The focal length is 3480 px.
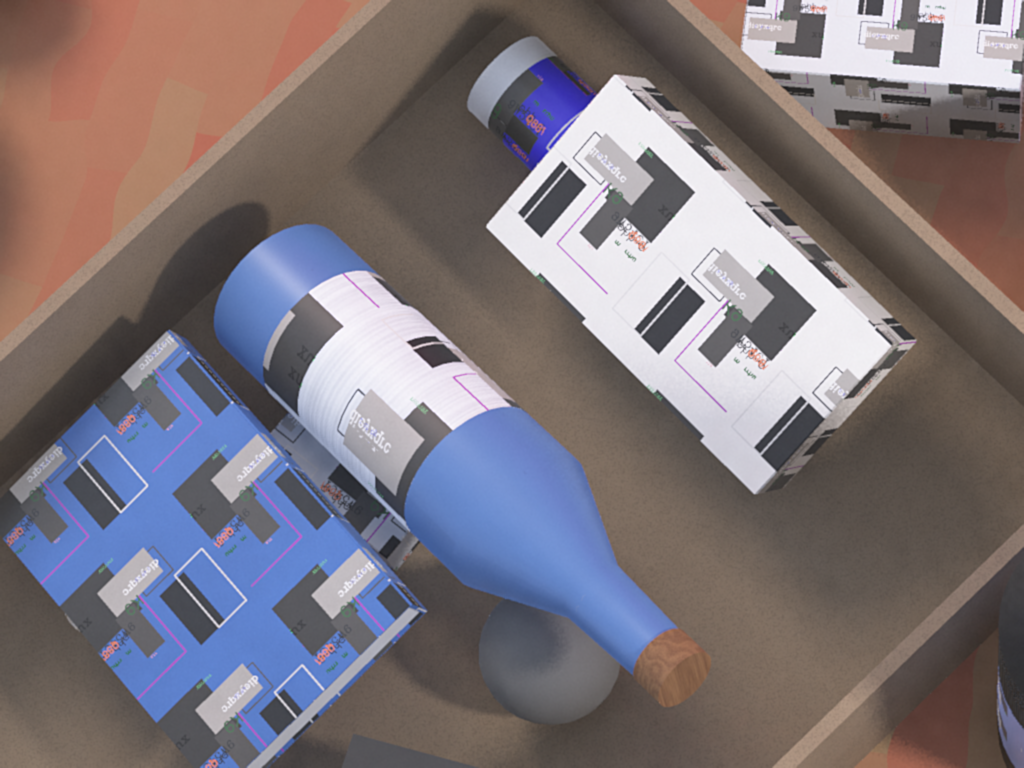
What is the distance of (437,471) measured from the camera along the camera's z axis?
154.9 cm

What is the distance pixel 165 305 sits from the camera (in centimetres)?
170.3

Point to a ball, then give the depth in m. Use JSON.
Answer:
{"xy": [543, 664], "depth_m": 1.592}

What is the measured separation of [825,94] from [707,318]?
13.8 centimetres

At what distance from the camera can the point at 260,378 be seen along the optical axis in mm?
1635

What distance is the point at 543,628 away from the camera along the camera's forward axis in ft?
5.232

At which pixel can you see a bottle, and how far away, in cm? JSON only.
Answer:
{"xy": [441, 446], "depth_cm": 155.2}

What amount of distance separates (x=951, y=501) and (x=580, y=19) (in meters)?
0.310

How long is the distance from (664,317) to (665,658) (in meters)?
0.193

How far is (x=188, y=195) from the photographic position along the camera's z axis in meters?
1.629

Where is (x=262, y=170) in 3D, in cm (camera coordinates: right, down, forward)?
(-12.0, -10.3, 167.0)

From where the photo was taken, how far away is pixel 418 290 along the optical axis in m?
1.718

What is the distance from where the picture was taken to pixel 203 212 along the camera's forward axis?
165.6 cm

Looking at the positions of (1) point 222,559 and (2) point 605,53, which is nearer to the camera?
(1) point 222,559

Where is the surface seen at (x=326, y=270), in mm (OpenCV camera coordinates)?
(-87, -53, 1622)

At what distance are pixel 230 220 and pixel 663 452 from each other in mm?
238

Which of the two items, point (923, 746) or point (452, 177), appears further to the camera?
point (452, 177)

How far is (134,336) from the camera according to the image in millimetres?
1703
